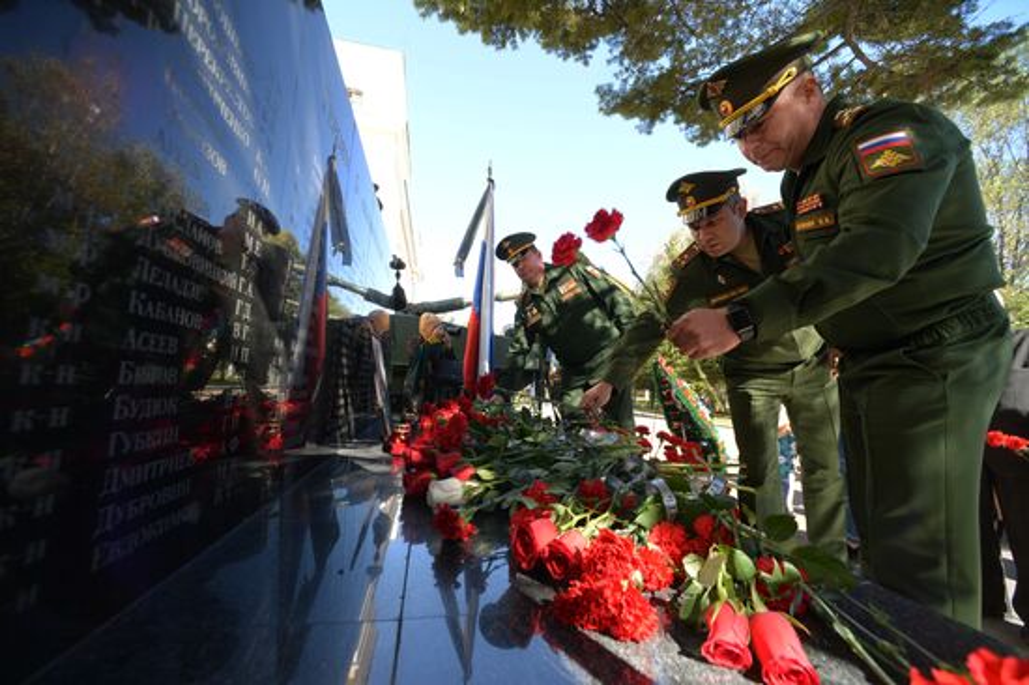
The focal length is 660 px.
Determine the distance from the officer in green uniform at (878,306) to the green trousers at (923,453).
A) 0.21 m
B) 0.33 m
B) 0.33 m
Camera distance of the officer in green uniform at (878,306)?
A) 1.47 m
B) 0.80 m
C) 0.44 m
A) 1.47 m
